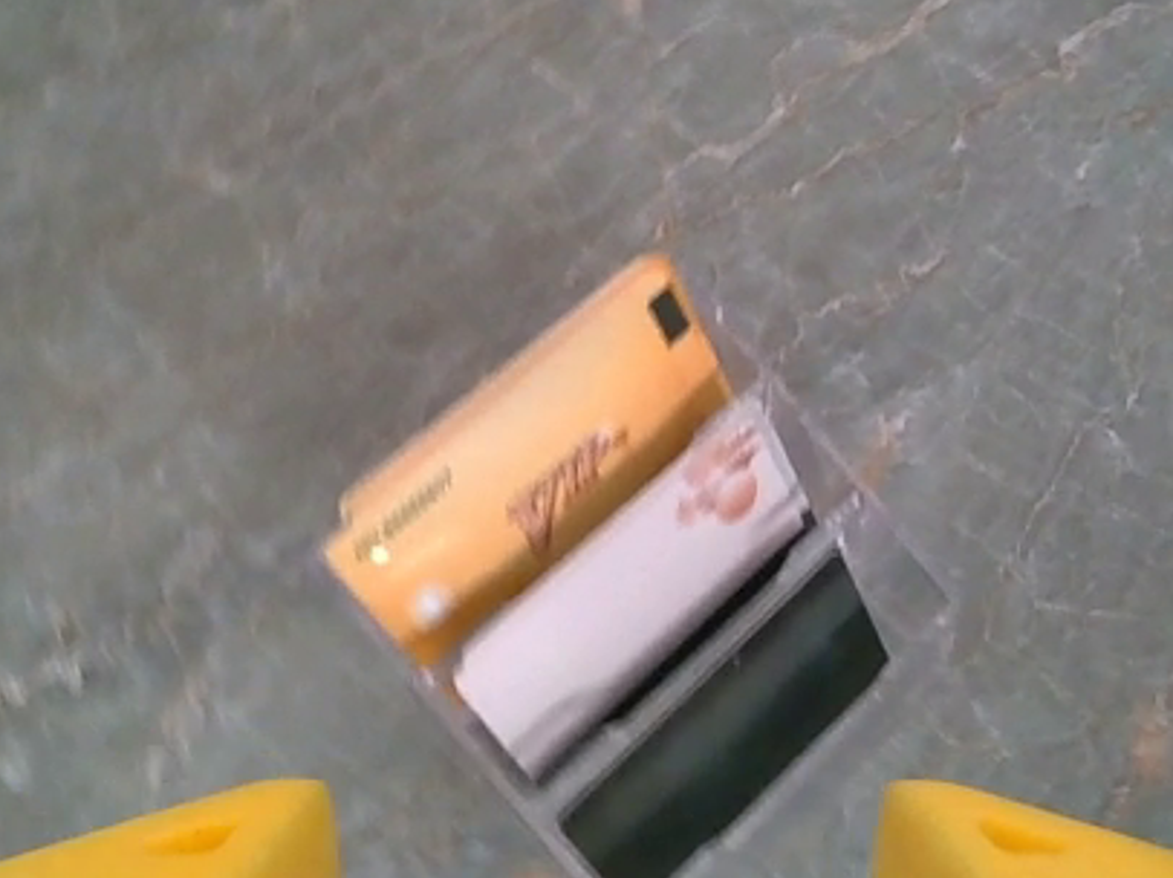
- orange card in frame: yes
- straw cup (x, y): straw cup not visible
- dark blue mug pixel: dark blue mug not visible
